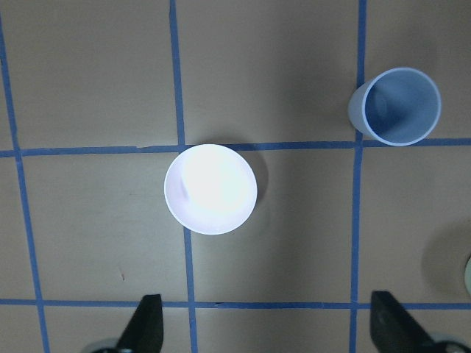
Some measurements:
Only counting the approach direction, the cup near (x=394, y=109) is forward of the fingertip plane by 27.9 cm.
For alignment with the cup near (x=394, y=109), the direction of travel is right.
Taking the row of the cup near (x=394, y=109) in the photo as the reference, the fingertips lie below it.
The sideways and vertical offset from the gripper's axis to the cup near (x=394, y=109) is 18.5 cm to the right and 11.4 cm up.
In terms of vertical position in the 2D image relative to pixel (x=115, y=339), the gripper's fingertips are further up.
